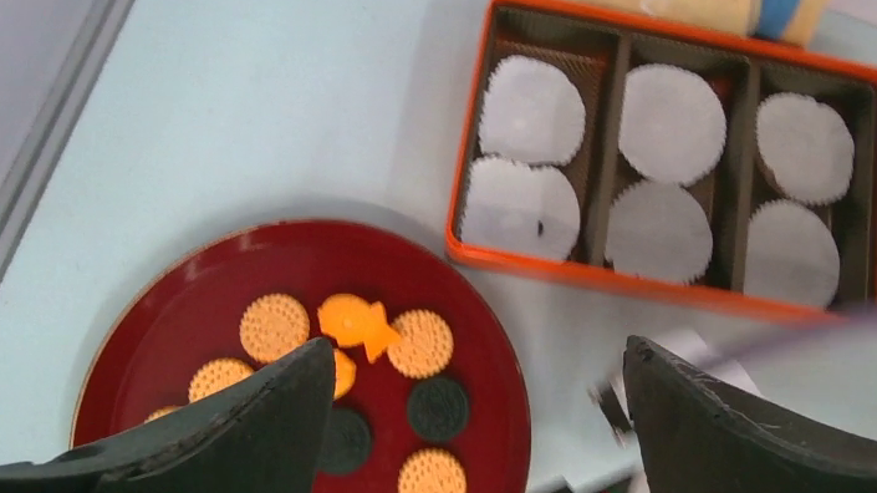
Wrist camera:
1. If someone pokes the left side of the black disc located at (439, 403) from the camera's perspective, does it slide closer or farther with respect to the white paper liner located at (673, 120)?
closer
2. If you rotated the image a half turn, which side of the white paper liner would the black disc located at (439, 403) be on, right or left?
right
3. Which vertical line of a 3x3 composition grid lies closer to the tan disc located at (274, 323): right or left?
left
